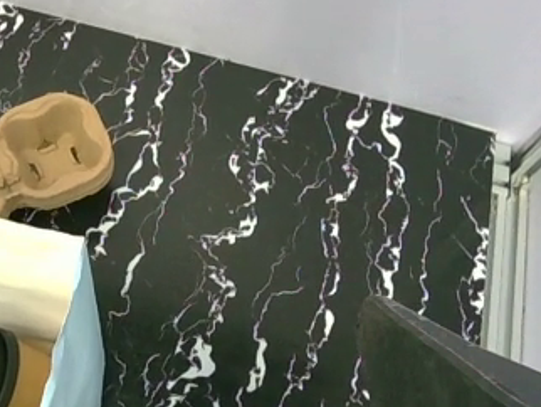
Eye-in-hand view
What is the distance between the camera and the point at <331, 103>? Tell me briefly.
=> Somewhere near 780 mm.
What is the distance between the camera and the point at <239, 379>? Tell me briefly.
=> Somewhere near 610 mm.
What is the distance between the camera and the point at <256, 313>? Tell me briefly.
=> Somewhere near 643 mm.
